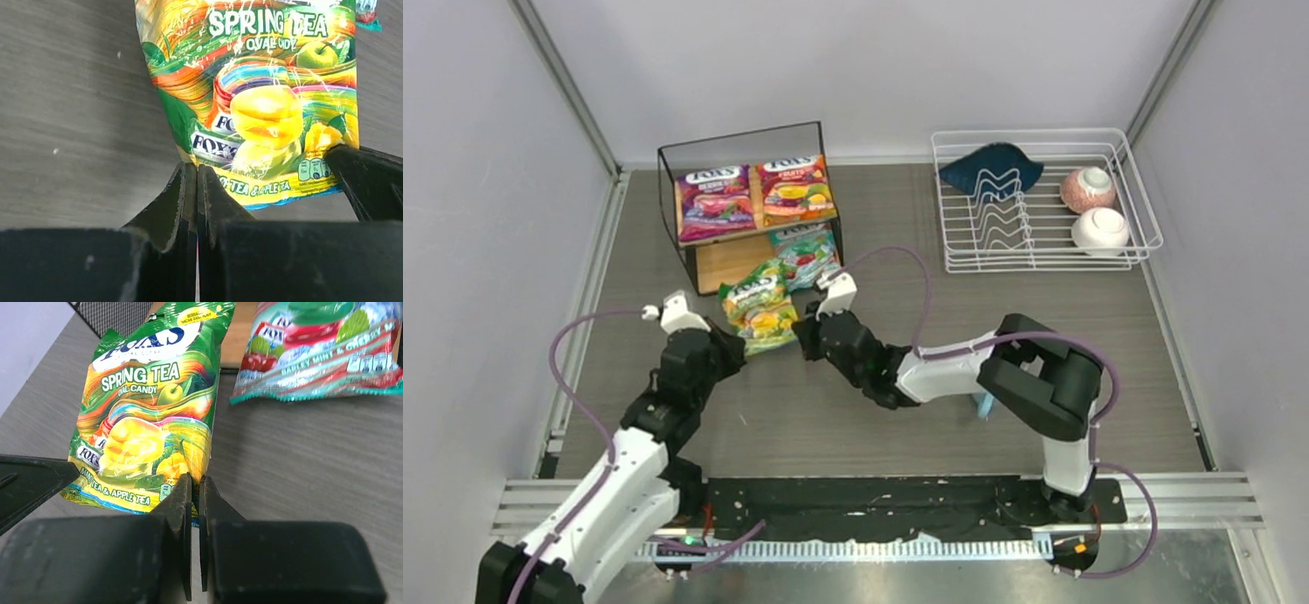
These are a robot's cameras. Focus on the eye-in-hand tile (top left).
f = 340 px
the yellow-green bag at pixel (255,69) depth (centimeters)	16
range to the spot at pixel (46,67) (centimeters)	20
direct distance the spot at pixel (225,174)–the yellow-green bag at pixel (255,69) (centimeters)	5
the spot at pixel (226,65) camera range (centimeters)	15
